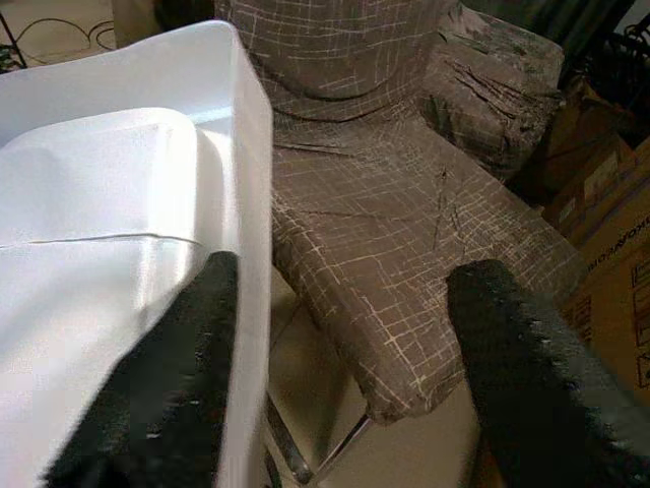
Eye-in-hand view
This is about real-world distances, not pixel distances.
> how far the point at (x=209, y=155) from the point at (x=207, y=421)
approx. 8.2 centimetres
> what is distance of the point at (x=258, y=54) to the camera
approx. 51.9 centimetres
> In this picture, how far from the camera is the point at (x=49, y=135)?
approx. 13.1 centimetres
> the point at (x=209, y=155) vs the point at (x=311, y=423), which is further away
the point at (x=311, y=423)
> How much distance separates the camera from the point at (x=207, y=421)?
approx. 6.6 centimetres
